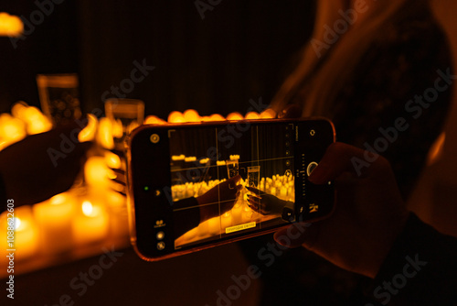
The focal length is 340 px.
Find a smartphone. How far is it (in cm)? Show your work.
Position in the image: (222, 182)
Endpoints: (129, 202), (334, 140)
Span in the image = √((334 − 129)² + (202 − 140)²) = 214 px
Actual span ≈ 14.3 cm
Distance = focal length × actual span / span in the image = 340 × 14.3 / 214 = 22.7 cm
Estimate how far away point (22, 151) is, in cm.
19.0
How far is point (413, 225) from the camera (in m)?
0.248
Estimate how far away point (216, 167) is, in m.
0.224
